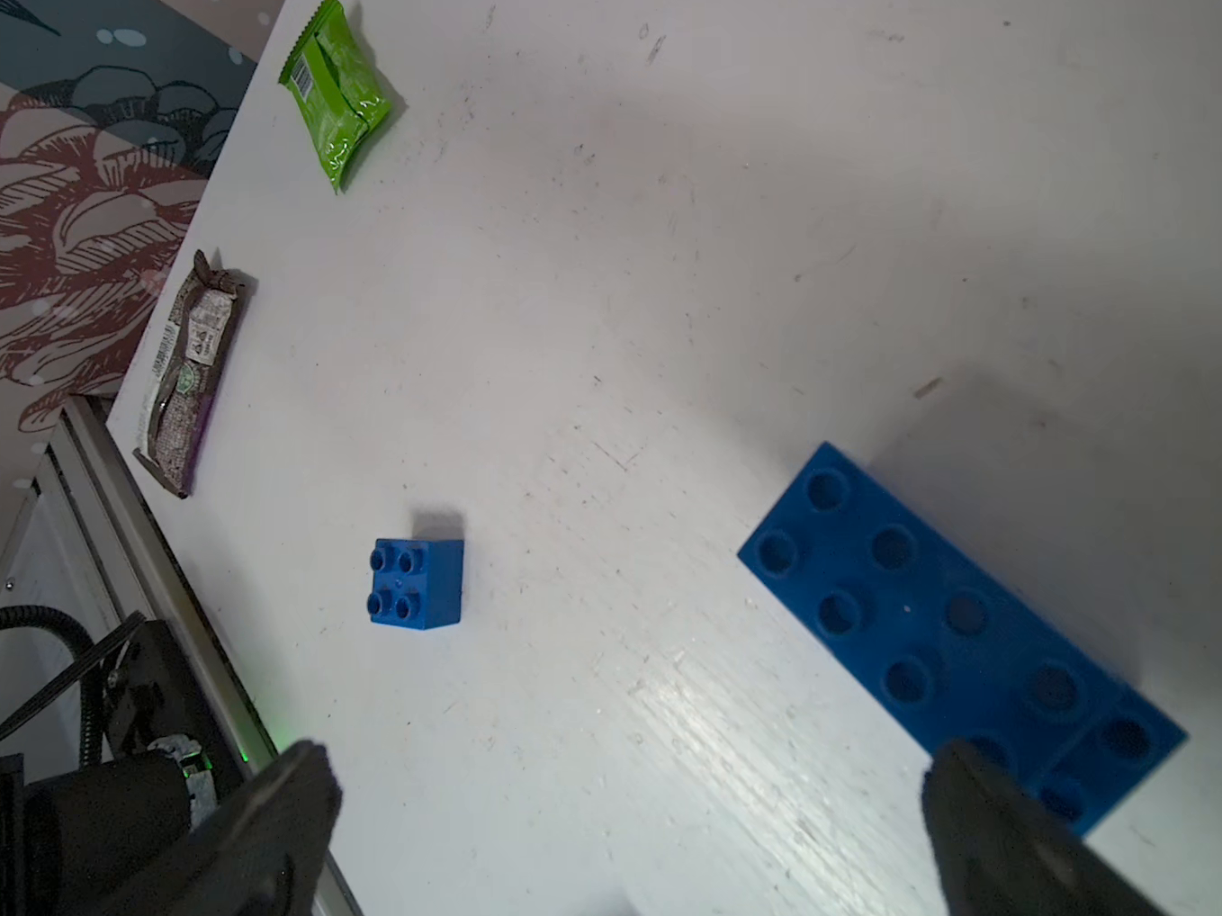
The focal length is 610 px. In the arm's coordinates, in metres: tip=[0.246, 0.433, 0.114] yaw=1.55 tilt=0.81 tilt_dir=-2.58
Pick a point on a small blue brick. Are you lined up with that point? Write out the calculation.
Small blue brick: at (416, 583)
Spot straight below the gripper: (803, 668)
Error right in the image ≈ -0.144 m
Error up in the image ≈ 0.019 m
Image right, in the arm's axes = (cos(yaw), sin(yaw)) = (cos(1.55), sin(1.55)) = (0.021, 1.000)
Image up, in the arm's axes = (-sin(yaw), cos(yaw)) = (-1.000, 0.021)
Move = error right · image right + error up · image up = -0.144 · (0.021, 1.000) + 0.019 · (-1.000, 0.021) = (-0.022, -0.144) m
New position = tip + move = (0.246, 0.433) + (-0.022, -0.144) = (0.224, 0.289) m
Distance to move = √((-0.022)² + (-0.144)²) = 0.146 m
Lined up (within 0.02 m)? 0.146 ≥ 0.02, so no
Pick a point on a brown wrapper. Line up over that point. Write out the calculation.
Brown wrapper: at (191, 372)
Spot straight below the gripper: (803, 668)
Error right in the image ≈ -0.335 m
Error up in the image ≈ 0.123 m
Image right, in the arm's axes = (cos(yaw), sin(yaw)) = (cos(1.55), sin(1.55)) = (0.021, 1.000)
Image up, in the arm's axes = (-sin(yaw), cos(yaw)) = (-1.000, 0.021)
Move = error right · image right + error up · image up = -0.335 · (0.021, 1.000) + 0.123 · (-1.000, 0.021) = (-0.130, -0.332) m
New position = tip + move = (0.246, 0.433) + (-0.130, -0.332) = (0.116, 0.101) m
Distance to move = √((-0.130)² + (-0.332)²) = 0.357 m
Lined up to begin with (within 0.02 m)? 0.357 ≥ 0.02, so no
